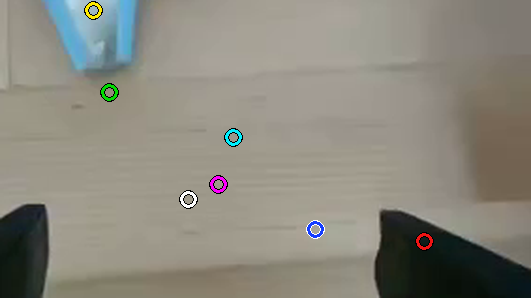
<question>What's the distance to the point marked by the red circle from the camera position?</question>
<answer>97mm.</answer>
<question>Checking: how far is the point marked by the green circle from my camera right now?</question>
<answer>197mm.</answer>
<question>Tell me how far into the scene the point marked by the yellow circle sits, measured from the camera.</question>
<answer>184mm.</answer>
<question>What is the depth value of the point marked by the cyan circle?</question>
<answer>201mm.</answer>
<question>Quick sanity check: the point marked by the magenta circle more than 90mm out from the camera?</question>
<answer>Yes.</answer>
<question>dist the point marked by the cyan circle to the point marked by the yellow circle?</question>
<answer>61mm.</answer>
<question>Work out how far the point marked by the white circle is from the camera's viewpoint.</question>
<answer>196mm.</answer>
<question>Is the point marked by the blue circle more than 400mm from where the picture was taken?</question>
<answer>No.</answer>
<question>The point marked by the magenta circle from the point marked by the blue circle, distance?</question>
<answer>34mm.</answer>
